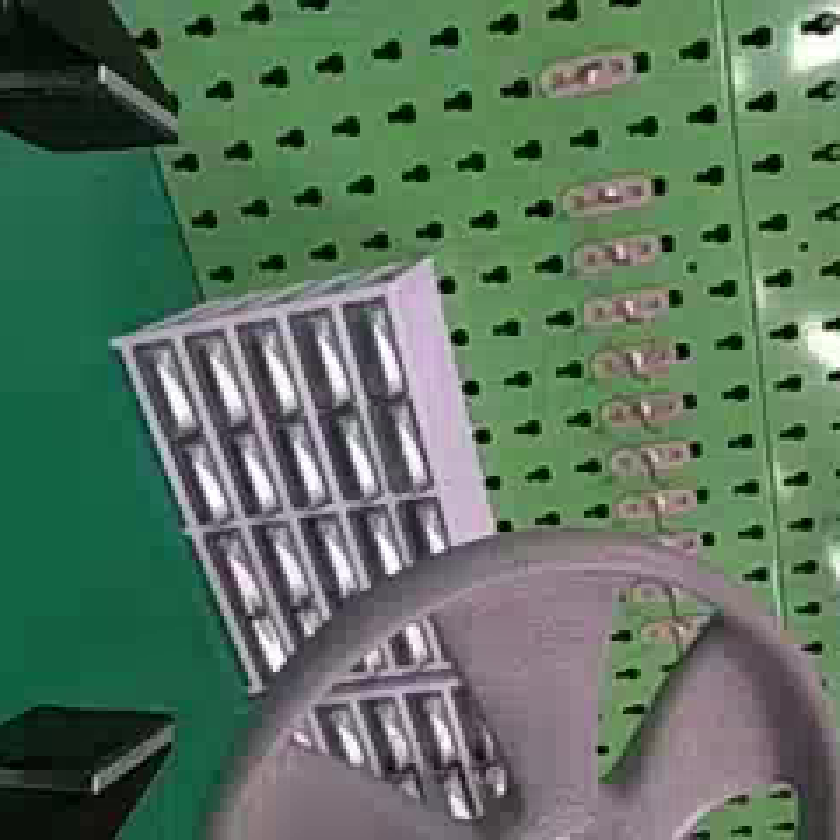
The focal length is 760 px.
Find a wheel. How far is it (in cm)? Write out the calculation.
Location: (519, 593)
Opposite edges: (271, 686), (820, 686)
Size in the image = 820 - 271 = 549 px
Actual size ≈ 23.5 cm
Distance from the camera = focal length * actual size / size in the image = 760 * 23.5 / 549 = 32.5 cm
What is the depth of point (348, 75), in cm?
62.5
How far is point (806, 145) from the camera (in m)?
0.629
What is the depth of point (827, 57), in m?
0.606
